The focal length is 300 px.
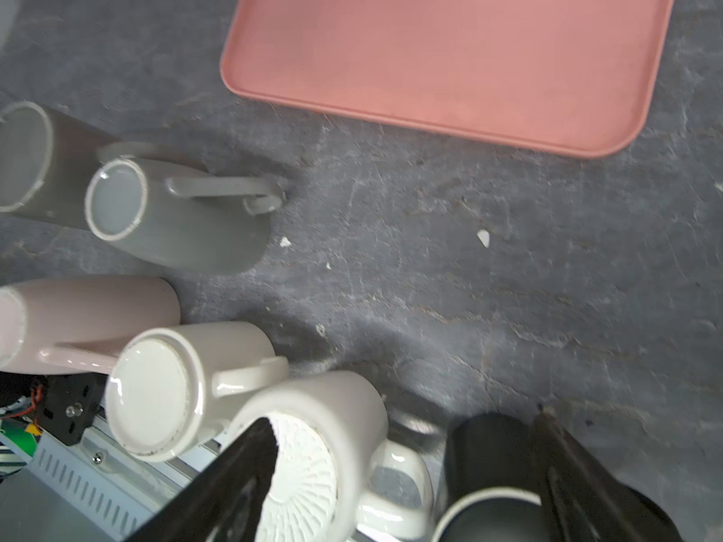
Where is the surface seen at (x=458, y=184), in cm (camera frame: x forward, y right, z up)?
(24.5, 8.2, 6.8)

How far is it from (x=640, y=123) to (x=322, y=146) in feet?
0.83

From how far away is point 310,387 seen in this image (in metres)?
0.20

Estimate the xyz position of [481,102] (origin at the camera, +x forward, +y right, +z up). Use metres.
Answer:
(0.241, 0.101, 0.132)

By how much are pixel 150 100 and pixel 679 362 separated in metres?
0.54

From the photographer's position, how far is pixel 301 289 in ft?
0.94

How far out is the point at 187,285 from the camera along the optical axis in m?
0.33

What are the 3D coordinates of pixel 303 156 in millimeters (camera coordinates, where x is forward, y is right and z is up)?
(299, -53, 103)

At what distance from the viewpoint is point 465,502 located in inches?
5.51

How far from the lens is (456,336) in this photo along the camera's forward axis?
0.24m

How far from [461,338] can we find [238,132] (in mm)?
289

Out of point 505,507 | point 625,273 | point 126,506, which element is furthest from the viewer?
point 126,506

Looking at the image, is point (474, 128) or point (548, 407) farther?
point (474, 128)

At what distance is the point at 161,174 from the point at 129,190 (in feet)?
0.07

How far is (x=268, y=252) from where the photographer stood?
30.3cm

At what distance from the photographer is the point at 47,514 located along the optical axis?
354 millimetres

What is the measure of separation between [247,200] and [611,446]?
32.7 cm

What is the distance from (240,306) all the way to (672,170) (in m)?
0.37

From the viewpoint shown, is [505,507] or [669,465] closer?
[505,507]

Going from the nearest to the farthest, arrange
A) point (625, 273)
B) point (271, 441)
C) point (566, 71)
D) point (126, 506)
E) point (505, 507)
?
point (271, 441)
point (505, 507)
point (625, 273)
point (566, 71)
point (126, 506)

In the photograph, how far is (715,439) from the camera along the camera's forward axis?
0.17m

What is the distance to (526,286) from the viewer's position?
22.1 centimetres
